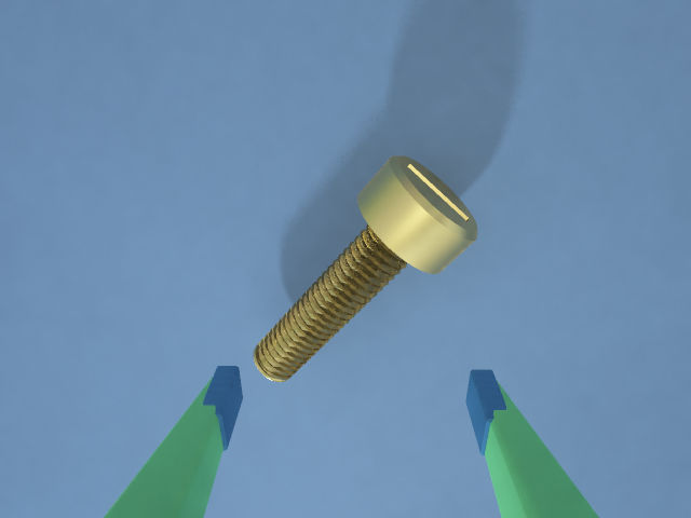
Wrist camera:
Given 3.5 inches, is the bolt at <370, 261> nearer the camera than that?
no

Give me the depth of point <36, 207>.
8.8 inches

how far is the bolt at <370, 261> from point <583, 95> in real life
3.3 inches

